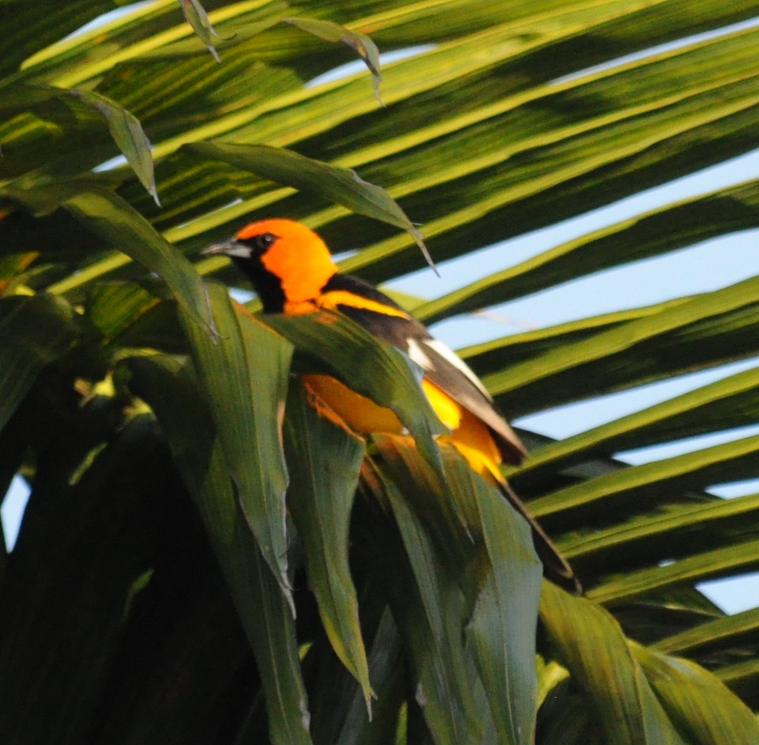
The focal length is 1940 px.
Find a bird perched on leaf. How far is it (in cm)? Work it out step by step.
Location: (443, 382)
Opposite edges: (249, 224), (577, 580)
Size in pixels = sqrt((577 - 249)^2 + (580 - 224)^2) = 484 px
Real size: about 20.5 cm
Depth = focal length * real size / size in pixels = 1940 * 20.5 / 484 = 82.2 cm
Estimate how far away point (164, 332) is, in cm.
60.4
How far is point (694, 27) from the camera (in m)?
0.686
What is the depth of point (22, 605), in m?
0.577
